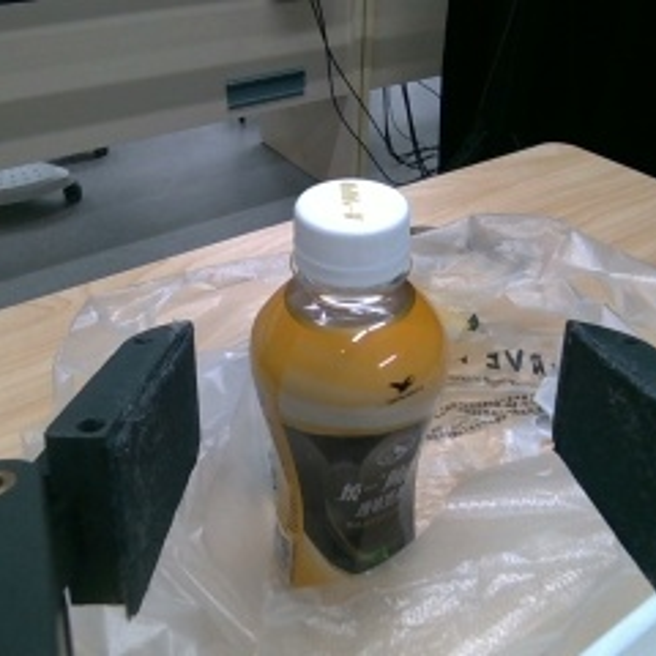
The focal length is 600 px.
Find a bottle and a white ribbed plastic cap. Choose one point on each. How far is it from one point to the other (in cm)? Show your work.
Bottle: pixel (348, 343), depth ≈ 15.5 cm
White ribbed plastic cap: pixel (351, 211), depth ≈ 14.8 cm
Offset across the image ≈ 3.3 cm
Depth offset = 15.5 − 14.8 = 0.7 cm
Distance = √(offset across the image² + depth offset²) = √(3.3² + 0.7²) = 3.4 cm
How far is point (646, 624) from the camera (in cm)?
15.4
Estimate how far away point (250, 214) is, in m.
1.713
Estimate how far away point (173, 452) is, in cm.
8.9
